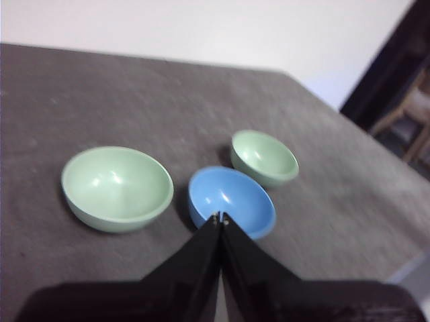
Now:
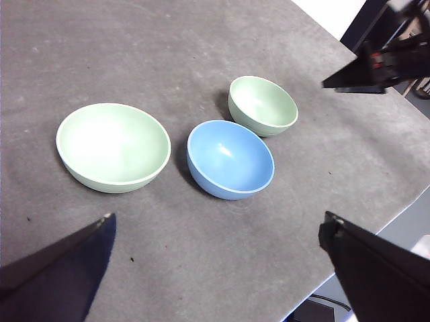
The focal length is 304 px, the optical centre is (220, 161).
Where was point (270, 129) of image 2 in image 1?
[270, 179]
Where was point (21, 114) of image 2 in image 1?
[31, 155]
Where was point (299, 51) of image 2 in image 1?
[297, 115]
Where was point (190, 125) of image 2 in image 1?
[193, 172]
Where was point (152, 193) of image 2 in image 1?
[151, 236]
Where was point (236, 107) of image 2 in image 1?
[236, 156]
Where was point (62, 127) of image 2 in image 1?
[70, 165]
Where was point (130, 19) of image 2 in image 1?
[142, 82]
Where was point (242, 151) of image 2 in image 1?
[242, 199]
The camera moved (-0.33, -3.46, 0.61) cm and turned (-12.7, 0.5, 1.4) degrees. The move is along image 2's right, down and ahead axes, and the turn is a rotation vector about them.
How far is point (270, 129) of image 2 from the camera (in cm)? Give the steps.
Match in image 1: (270, 179)
Lens distortion: small
With the camera's turn undone = (270, 179) rotated by (12.7, -0.5, -1.4) degrees = (267, 110)
Disparity in y = 110 - 129 = -19 px
Pixels from centre = 110 - 161 = -51 px
Depth = (focal length * move down - pixels from centre * move ahead) / disparity = (304 * (-3.46) - (-51) * 0.61) / (-19) = (-1051.84 - (-31.11)) / (-19) = -1020.73 / (-19) = 53.7 cm
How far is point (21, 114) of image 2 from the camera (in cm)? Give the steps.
Match in image 1: (31, 155)
Lens distortion: small
With the camera's turn undone = (31, 155) rotated by (12.7, -0.5, -1.4) degrees = (21, 91)
Disparity in y = 91 - 114 = -23 px
Pixels from centre = 91 - 161 = -70 px
Depth = (focal length * move down - pixels from centre * move ahead) / disparity = (304 * (-3.46) - (-70) * 0.61) / (-23) = (-1051.84 - (-42.7)) / (-23) = -1009.14 / (-23) = 43.9 cm
